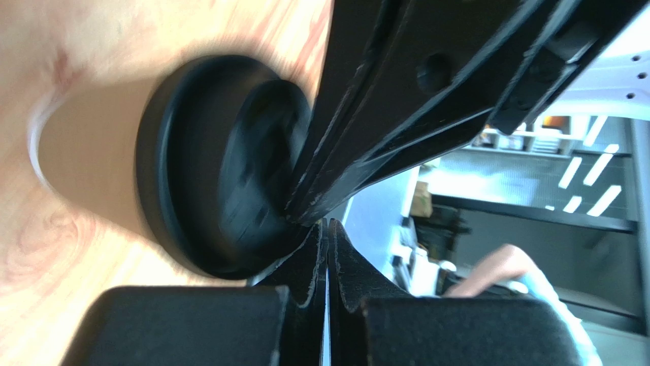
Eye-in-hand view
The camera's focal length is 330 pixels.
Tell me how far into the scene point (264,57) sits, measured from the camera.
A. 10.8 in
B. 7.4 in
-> A
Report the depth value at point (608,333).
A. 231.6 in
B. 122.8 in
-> B
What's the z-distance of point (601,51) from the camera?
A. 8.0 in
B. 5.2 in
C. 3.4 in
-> C
